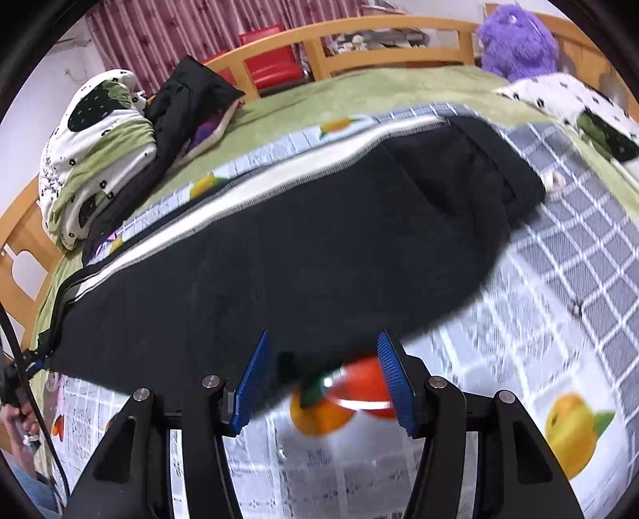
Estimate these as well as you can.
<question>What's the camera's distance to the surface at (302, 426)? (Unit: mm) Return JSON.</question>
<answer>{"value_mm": 132}</answer>
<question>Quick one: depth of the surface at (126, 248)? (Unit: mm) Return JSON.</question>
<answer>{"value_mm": 319}</answer>
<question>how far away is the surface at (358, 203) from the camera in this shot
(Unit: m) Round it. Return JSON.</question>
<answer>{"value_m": 0.21}</answer>
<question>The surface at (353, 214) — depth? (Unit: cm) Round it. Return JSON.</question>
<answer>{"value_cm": 21}</answer>
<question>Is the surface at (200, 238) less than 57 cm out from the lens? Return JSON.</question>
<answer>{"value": true}</answer>
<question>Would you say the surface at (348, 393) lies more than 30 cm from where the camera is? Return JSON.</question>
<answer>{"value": false}</answer>
